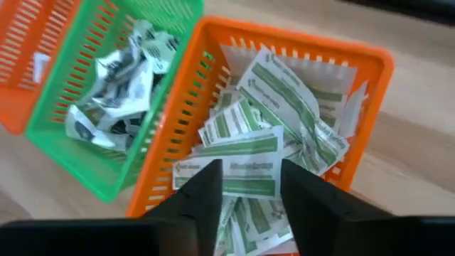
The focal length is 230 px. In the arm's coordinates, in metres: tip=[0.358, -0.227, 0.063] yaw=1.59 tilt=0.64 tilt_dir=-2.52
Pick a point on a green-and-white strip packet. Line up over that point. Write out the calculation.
Green-and-white strip packet: pixel (245, 163)
Going straight down, the gripper lands at: (259, 167)
Offset right in the image ≈ -0.008 m
Offset up in the image ≈ 0.002 m
Image right, in the arm's axes = (cos(yaw), sin(yaw)) = (cos(1.59), sin(1.59)) = (-0.019, 1.000)
Image up, in the arm's axes = (-sin(yaw), cos(yaw)) = (-1.000, -0.019)
Move = offset right × image right + offset up × image up = -0.008 × (-0.019, 1.000) + 0.002 × (-1.000, -0.019) = (-0.002, -0.008) m
Goal = tip + move = (0.358, -0.227) + (-0.002, -0.008) = (0.356, -0.235) m
Distance to move = √((-0.002)² + (-0.008)²) = 0.008 m
Lined up to begin with (within 0.02 m)? 0.008 < 0.02, so yes
